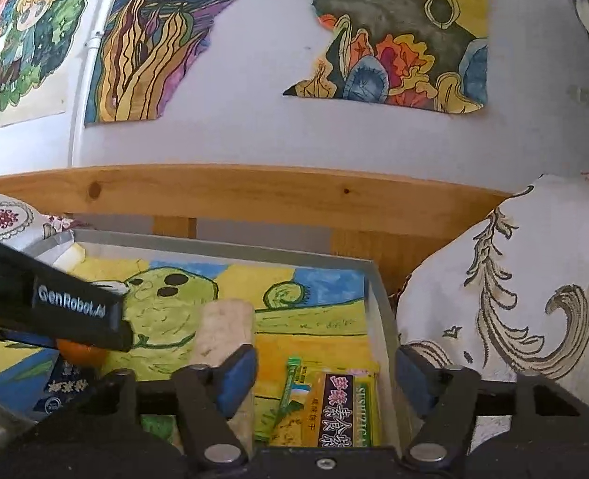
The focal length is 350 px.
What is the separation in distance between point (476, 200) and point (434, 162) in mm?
84

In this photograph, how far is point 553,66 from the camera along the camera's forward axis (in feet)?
1.066

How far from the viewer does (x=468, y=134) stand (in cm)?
36.1

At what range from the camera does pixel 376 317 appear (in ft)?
0.837

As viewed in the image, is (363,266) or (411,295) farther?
(363,266)

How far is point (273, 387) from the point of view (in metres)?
0.189

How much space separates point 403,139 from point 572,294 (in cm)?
27.5

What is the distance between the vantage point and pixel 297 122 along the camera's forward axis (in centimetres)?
38.7

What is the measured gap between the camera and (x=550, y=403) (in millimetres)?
62

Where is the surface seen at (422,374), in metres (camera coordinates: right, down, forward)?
(0.036, 0.038, 0.090)

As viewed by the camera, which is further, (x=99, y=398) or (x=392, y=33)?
(x=392, y=33)

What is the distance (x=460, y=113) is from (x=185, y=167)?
311mm

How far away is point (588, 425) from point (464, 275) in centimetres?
17.1

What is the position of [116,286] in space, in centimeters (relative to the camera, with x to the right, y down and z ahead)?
(-17.2, 4.2, 30.4)

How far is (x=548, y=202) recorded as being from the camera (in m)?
0.198

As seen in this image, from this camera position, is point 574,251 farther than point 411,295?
No

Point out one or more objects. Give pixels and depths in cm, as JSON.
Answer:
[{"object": "yellow pack", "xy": [341, 406], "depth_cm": 16.3}]

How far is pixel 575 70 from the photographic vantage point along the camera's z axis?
0.318 metres
